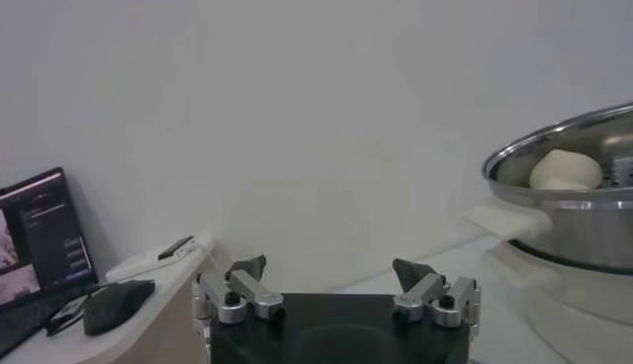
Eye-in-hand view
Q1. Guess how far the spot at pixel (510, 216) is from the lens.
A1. 319 mm.

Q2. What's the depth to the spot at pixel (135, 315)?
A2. 425 mm.

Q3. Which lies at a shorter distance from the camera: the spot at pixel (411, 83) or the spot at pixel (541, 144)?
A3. The spot at pixel (541, 144).

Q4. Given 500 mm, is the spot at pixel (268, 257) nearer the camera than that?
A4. Nope.

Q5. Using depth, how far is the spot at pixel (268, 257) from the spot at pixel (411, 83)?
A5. 453 mm.

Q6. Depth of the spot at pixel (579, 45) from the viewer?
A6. 593 mm.

